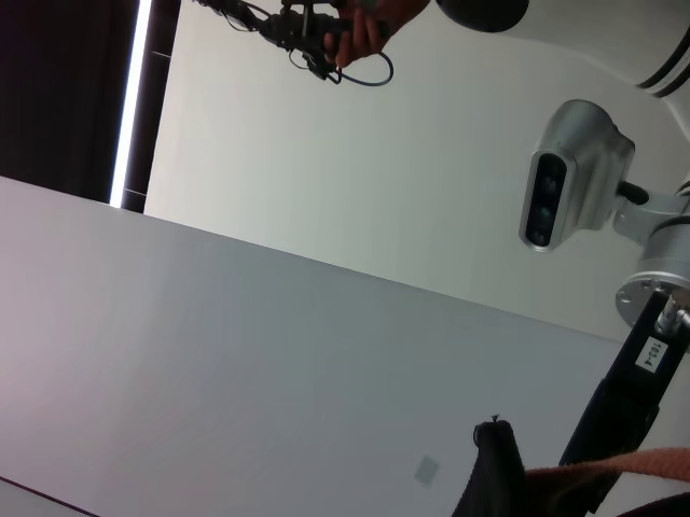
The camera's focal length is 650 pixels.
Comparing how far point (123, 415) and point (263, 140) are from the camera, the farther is point (263, 140).
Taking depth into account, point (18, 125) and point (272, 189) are 3.9 ft apart.
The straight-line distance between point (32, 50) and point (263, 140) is 3.7 ft.
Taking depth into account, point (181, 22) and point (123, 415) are 8.0 ft apart.
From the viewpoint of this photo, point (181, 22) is 9.5 ft away.
